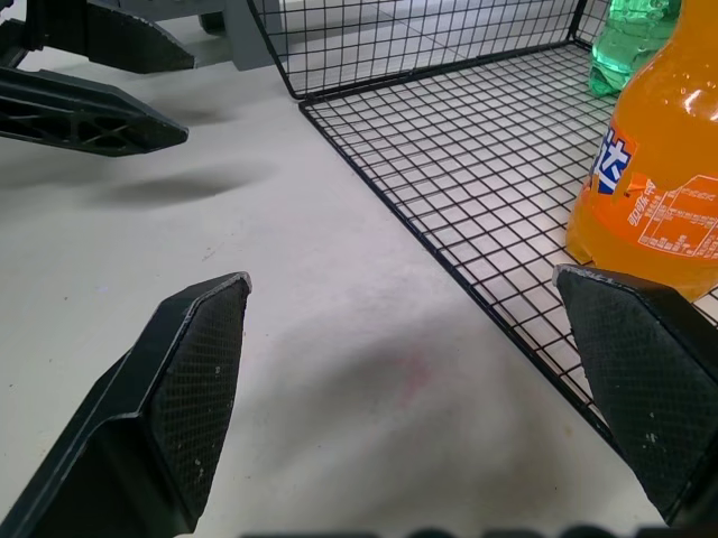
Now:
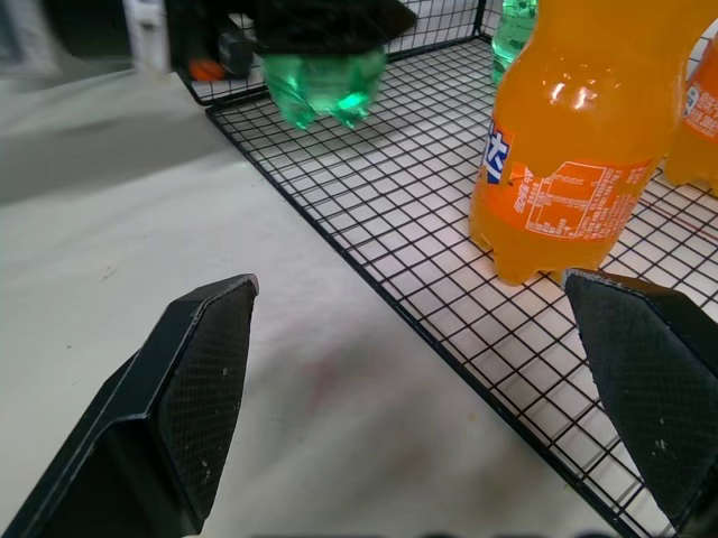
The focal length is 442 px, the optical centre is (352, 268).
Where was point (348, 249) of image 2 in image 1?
[440, 249]
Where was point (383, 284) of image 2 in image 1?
[475, 286]
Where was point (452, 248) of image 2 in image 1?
[546, 256]
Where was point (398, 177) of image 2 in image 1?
[490, 181]
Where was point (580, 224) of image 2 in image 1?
[702, 242]
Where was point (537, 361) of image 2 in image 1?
hidden
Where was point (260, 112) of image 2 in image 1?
[352, 108]
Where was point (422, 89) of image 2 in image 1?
[513, 93]
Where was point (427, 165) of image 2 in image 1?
[520, 170]
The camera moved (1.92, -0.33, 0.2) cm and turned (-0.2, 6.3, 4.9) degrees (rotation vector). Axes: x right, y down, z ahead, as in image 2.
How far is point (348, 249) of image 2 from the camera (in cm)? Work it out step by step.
Match in image 1: (440, 249)
Lens distortion: small
With the camera's turn undone = (440, 249) rotated by (0.2, -6.3, -4.9) degrees = (388, 242)
Disparity in x = 388 - 348 = 40 px
Pixels from centre = 388 - 352 = 36 px
Depth = (focal length * move right - pixels from centre * move ahead) / disparity = (442 * 1.92 - 36 * 0.2) / 40 = (848.64 - 7.2) / 40 = 841.44 / 40 = 21.0 cm
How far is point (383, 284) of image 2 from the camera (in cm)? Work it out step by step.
Match in image 1: (475, 286)
Lens distortion: small
With the camera's turn undone = (475, 286) rotated by (0.2, -6.3, -4.9) degrees = (425, 276)
Disparity in x = 425 - 383 = 42 px
Pixels from centre = 425 - 352 = 73 px
Depth = (focal length * move right - pixels from centre * move ahead) / disparity = (442 * 1.92 - 73 * 0.2) / 42 = (848.64 - 14.6) / 42 = 834.04 / 42 = 19.9 cm
